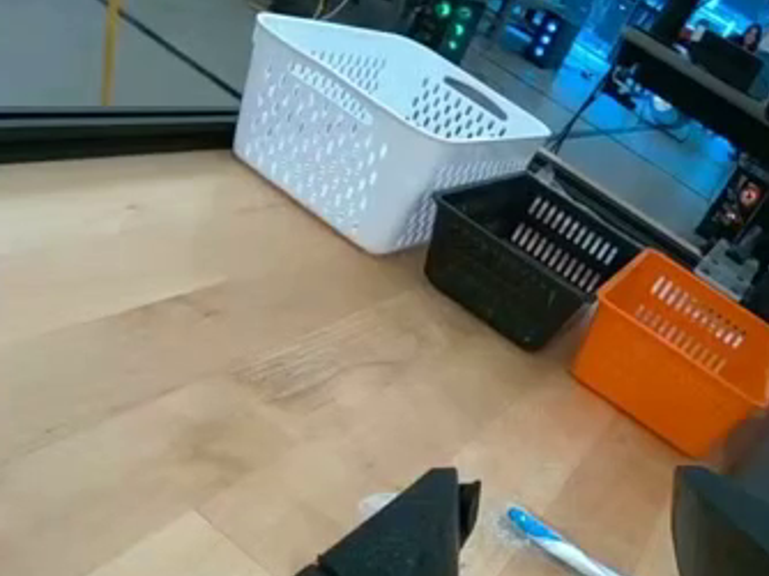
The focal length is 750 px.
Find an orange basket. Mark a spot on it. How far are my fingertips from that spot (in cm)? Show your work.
Where the fingertips would meet: at (563, 492), depth ≈ 11.0 cm
Orange basket: at (659, 355), depth ≈ 41.3 cm
Forward = object depth - fingertip depth = 41.3 - 11.0 = 30.3 cm
Right of the fingertips ≈ 8.1 cm
Down from the fingertips ≈ -2.3 cm
Total distance = √(forward² + right² + down²) = √(30.3² + 8.1² + (-2.3)²) = 31.4 cm
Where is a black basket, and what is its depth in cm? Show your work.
Pixel: (537, 284)
Edge pixels: (435, 199), (588, 301)
Size in pixels = √((588 - 435)² + (301 - 199)²) = 184 px
Real size ≈ 10.4 cm
Distance from the camera = focal length × real size / size in pixels = 750 × 10.4 / 184 = 42.4 cm
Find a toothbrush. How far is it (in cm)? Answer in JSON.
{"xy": [542, 535], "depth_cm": 31.1}
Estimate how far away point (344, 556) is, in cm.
7.6
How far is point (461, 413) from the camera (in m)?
0.36
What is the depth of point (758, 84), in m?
1.11
